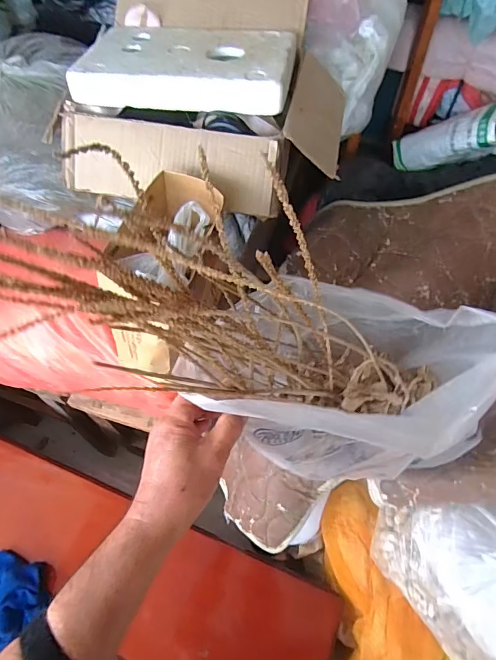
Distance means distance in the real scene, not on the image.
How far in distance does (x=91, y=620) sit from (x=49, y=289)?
22.3 centimetres

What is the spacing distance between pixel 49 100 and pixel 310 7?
495mm

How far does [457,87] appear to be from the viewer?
3.674 ft

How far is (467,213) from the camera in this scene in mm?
965

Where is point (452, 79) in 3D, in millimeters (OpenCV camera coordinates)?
(529, -648, 1107)

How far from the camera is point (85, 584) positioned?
30.0cm

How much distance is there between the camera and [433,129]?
1.075 meters

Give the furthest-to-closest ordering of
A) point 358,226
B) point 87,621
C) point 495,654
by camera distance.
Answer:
point 358,226 → point 495,654 → point 87,621

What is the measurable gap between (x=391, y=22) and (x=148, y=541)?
90.7 cm

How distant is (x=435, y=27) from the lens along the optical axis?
3.202 feet

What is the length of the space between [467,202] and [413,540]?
0.732m

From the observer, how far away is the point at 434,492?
640 mm

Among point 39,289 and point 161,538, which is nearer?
point 39,289

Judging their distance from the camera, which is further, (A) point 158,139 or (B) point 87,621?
(A) point 158,139

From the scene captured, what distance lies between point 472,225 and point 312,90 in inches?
18.83

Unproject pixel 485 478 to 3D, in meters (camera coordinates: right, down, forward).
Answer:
(0.333, 0.209, 0.601)

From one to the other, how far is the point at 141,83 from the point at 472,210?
745mm

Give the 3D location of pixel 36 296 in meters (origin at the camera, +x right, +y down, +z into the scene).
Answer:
(-0.117, -0.018, 0.236)

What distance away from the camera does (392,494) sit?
2.208 feet

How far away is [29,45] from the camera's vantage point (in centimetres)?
85.6

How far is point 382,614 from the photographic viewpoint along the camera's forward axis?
772 millimetres

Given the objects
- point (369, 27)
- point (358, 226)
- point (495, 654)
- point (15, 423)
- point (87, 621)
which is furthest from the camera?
point (15, 423)

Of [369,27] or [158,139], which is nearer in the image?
[158,139]
